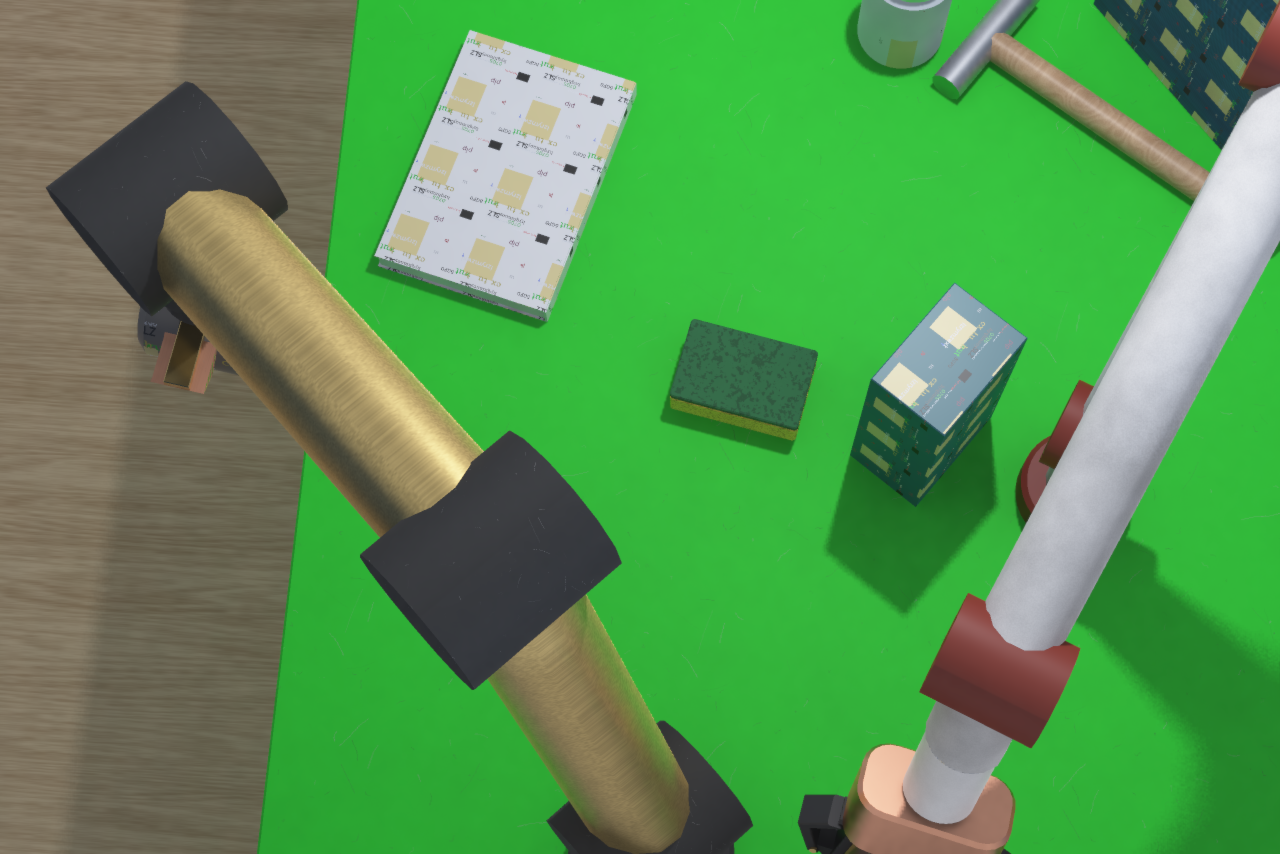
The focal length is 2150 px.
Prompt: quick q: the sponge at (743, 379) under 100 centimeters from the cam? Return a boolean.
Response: False

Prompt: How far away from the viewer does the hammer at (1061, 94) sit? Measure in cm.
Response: 171 centimeters

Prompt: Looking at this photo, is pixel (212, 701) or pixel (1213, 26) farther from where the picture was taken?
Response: Pixel (212, 701)

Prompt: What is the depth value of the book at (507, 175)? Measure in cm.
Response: 169 centimeters

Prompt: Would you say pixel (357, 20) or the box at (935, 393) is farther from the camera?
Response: Pixel (357, 20)

